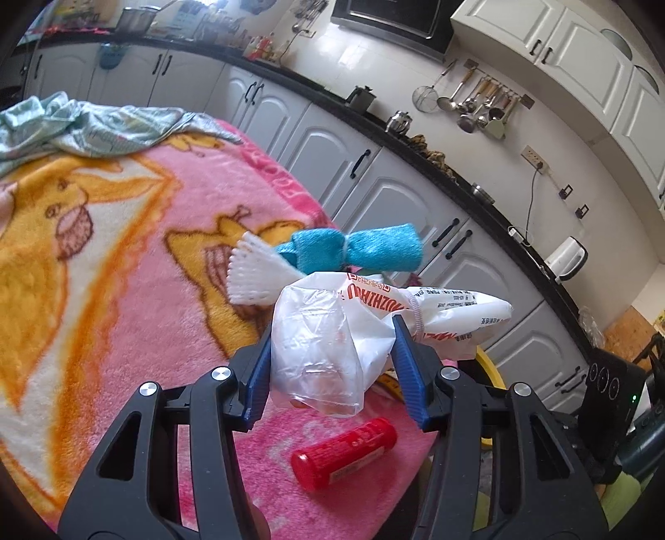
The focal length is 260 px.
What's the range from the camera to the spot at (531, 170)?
roughly 96.2 cm

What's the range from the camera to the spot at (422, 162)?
roughly 76.7 cm

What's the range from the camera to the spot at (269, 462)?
roughly 13.6 cm

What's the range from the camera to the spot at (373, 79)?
roughly 127.8 cm

